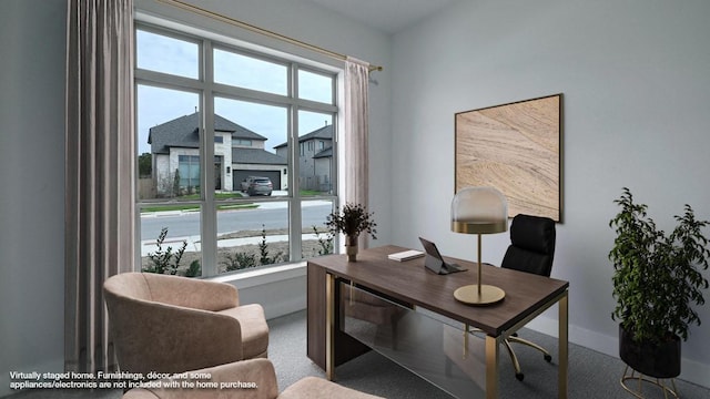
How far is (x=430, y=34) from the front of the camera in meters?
3.77

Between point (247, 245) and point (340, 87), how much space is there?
83.8 inches

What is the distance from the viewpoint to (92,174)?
2.20m

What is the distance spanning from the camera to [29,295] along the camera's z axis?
2.17 meters

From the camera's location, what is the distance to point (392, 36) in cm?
424

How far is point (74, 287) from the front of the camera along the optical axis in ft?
7.07

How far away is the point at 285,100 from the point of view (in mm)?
3490

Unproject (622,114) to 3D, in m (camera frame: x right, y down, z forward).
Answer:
(2.02, -0.64, 2.45)

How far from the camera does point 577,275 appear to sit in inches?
107

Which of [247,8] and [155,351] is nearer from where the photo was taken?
[155,351]

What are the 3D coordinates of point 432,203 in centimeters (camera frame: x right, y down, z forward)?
(91, 5, 383)

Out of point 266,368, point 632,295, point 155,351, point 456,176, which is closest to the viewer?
point 266,368

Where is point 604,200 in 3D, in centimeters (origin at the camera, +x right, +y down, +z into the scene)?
(196, 0, 256)

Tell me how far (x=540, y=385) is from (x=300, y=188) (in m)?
2.74

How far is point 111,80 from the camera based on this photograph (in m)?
2.29

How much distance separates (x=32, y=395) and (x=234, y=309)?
1.34m

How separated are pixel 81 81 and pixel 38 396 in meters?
2.07

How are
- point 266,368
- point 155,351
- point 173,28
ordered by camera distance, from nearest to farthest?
1. point 266,368
2. point 155,351
3. point 173,28

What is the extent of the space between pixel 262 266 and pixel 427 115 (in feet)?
8.30

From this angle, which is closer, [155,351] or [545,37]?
[155,351]

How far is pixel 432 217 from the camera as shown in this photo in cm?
383

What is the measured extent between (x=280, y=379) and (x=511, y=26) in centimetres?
361

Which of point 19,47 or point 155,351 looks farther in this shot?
point 19,47
